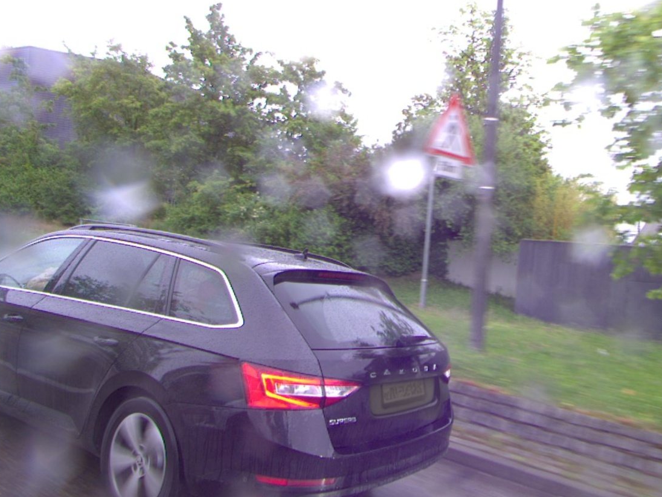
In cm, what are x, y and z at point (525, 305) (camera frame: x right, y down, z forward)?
(682, 191, 2015)

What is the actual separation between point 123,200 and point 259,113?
765 cm

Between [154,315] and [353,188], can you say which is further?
[353,188]

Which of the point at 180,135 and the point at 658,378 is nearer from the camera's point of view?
the point at 658,378

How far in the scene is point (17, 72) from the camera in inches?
1374

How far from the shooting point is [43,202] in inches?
1200

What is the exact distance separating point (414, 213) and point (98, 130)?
1787cm

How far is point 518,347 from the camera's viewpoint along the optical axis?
271 inches

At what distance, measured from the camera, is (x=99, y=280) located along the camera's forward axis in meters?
3.88

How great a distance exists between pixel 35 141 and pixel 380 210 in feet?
65.0

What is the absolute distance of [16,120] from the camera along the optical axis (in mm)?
35685

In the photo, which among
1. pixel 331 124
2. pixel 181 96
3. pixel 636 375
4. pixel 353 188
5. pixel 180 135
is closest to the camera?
pixel 636 375

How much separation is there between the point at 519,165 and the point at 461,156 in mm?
15764

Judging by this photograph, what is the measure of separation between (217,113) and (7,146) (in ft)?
43.6

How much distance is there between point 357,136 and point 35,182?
630 inches

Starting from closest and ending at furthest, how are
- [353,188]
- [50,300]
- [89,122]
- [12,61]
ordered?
[50,300] → [353,188] → [89,122] → [12,61]

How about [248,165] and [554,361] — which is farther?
[248,165]

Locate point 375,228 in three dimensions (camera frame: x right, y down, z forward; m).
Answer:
(1.67, -0.68, 21.85)

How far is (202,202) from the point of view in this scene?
80.5 ft

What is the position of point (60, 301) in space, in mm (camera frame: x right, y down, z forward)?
(-1656, 322, 4044)

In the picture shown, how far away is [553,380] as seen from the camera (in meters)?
5.50

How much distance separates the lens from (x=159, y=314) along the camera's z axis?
3347 millimetres

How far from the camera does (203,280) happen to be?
3.22m
